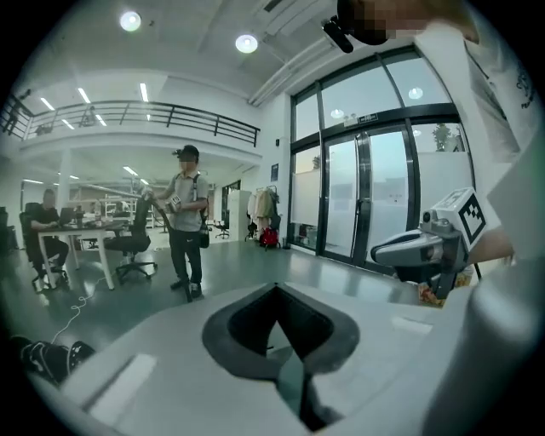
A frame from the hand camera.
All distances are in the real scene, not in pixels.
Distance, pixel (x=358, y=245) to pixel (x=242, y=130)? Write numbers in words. four hundred thirteen centimetres
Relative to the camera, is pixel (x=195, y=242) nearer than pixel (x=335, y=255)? yep
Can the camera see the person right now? yep
